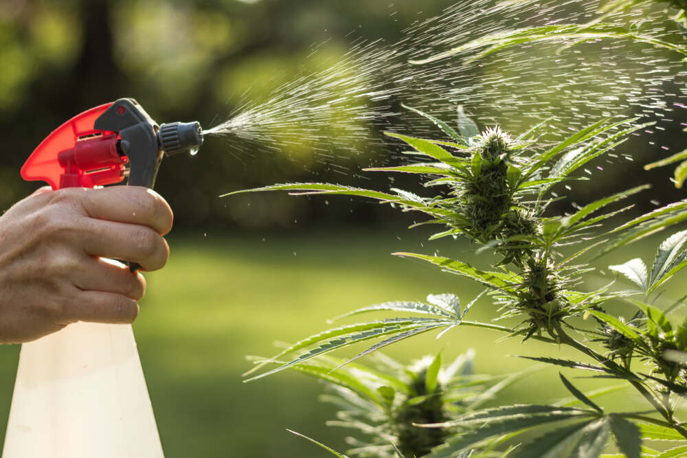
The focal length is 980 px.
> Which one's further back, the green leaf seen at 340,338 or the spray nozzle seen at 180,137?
the spray nozzle
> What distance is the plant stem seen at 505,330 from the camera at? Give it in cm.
49 centimeters
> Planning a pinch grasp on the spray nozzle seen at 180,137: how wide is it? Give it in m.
0.02 meters
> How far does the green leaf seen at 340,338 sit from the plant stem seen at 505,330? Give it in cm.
8 centimeters
